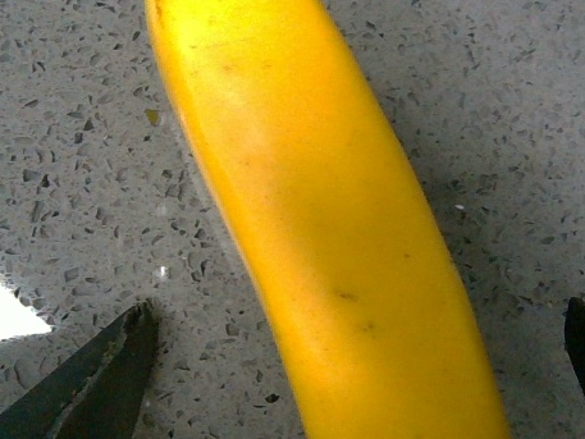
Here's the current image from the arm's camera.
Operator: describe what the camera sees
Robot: A close-up of a yellow banana lying on a speckled grey surface, with dark gripper fingers at the edges.
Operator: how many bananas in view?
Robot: There is one banana.
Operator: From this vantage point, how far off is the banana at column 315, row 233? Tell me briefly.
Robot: It's roughly 78 millimeters from the lens.
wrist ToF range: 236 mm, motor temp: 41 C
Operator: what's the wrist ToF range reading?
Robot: 236 mm
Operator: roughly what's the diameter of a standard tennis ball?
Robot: About 6.7 cm
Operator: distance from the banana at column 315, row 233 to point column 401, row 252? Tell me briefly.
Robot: roughly 14 millimeters
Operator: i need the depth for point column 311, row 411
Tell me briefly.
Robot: It's 81 millimeters away.
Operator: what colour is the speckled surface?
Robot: The speckled surface is grey.
